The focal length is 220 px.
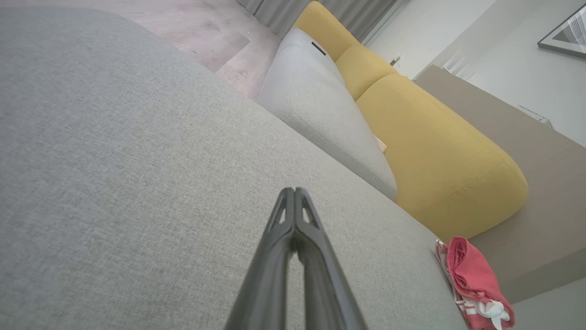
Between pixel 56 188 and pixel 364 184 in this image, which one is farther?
pixel 364 184

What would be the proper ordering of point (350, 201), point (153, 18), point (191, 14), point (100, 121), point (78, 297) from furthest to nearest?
1. point (191, 14)
2. point (153, 18)
3. point (350, 201)
4. point (100, 121)
5. point (78, 297)

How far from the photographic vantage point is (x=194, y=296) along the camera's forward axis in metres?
0.15

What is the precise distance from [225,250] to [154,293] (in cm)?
5.6

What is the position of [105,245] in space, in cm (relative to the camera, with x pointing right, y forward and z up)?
(-11.4, 13.2, -4.3)

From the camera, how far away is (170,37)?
113.6 cm

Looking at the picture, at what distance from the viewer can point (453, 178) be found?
0.76m

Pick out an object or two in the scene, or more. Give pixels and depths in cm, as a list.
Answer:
- garment [472, 284]: 39.7 cm

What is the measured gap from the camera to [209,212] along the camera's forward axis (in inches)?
7.47

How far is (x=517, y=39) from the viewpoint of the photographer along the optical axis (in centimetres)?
146.0

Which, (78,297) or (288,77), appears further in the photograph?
(288,77)

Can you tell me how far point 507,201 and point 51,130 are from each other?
3.584 ft

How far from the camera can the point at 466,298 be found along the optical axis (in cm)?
39.0

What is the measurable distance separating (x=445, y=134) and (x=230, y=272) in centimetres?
99.6

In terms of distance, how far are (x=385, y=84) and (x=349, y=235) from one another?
146.1 centimetres

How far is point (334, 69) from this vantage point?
1744 millimetres

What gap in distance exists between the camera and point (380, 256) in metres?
0.32

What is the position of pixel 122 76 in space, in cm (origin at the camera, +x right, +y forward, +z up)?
(-17.7, 22.6, 10.3)
